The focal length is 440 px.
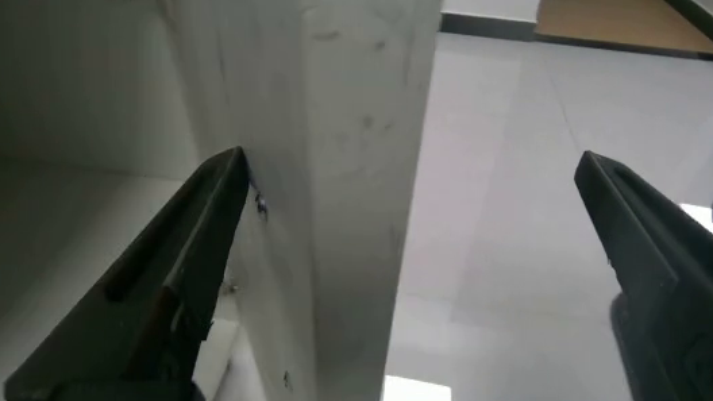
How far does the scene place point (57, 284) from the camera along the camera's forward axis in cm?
44.8

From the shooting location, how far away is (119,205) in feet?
1.727

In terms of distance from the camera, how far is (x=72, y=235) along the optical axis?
49.6cm

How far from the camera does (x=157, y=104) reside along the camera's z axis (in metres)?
0.444

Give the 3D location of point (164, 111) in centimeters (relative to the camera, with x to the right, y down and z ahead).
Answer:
(-19.1, -8.9, 45.0)

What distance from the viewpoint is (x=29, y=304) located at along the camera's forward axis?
0.429m

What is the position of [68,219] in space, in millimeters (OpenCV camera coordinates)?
(-321, 21, 511)

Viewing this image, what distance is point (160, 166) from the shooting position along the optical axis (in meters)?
0.503

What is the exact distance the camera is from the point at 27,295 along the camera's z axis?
43.7 centimetres

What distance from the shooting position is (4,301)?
1.410ft

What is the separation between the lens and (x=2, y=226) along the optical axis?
1.636 ft
